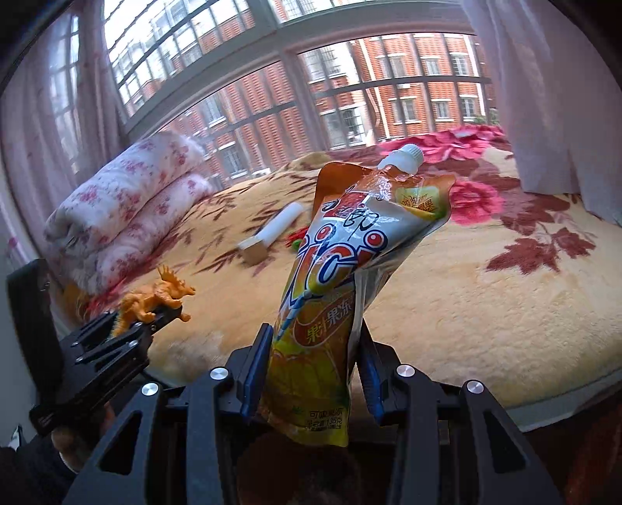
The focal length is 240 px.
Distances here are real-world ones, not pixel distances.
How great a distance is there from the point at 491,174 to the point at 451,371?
1.528 feet

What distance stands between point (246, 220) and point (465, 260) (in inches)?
17.43

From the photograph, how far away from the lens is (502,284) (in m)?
0.177

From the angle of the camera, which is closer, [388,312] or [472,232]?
[388,312]

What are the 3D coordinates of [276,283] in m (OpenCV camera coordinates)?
(-0.045, 0.017, 0.294)

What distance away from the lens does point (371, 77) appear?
0.593 m

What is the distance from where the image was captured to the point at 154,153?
0.570 metres

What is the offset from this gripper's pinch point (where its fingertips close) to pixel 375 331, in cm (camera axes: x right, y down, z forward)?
(5.1, 1.5, 6.3)

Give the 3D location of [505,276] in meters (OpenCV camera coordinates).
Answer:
(0.193, 0.007, 0.182)

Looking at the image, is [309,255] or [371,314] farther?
[371,314]

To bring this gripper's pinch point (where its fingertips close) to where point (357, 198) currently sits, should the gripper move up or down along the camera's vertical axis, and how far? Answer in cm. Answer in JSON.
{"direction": "up", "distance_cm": 6.8}

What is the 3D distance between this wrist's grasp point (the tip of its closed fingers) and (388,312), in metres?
0.099

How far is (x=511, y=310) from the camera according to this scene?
0.152 m

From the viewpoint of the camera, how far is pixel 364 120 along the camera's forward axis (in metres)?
0.709

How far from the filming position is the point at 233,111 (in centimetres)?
77.2

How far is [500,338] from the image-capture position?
0.141 metres

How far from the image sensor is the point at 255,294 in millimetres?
282

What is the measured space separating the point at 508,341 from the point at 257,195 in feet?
2.133

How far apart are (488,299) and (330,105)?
811mm

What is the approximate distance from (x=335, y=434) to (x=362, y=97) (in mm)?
887

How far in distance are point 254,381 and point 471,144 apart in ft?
2.392

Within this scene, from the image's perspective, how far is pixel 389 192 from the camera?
0.098 metres

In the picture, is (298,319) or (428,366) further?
(428,366)

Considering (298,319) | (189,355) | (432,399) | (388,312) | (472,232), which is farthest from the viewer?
(472,232)

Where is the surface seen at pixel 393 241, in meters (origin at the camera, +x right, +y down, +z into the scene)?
(0.031, -0.011, 0.088)

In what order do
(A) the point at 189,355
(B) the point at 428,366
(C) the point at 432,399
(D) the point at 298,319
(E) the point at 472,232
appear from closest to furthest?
(C) the point at 432,399 → (D) the point at 298,319 → (B) the point at 428,366 → (A) the point at 189,355 → (E) the point at 472,232

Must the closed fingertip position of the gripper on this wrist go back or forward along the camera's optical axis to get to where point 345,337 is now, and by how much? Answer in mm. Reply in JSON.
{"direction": "back", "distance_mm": 35}
